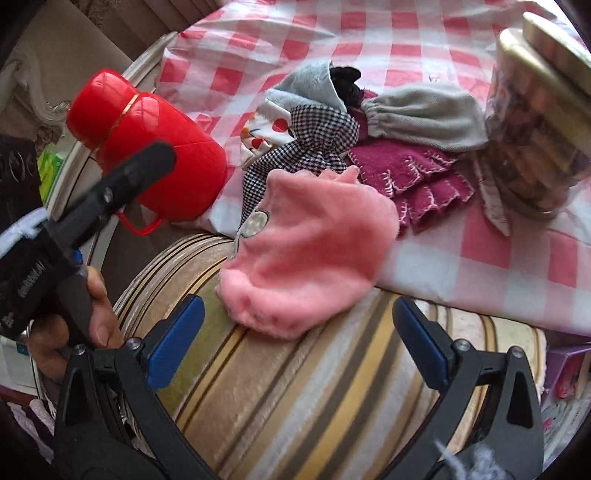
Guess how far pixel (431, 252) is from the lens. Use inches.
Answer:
6.7 in
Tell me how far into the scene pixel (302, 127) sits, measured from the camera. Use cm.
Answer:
17.7 cm
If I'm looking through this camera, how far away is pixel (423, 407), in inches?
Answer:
3.3 in
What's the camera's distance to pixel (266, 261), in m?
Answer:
0.139 m
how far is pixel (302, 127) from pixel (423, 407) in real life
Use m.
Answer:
0.218 m
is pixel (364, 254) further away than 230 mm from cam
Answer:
No
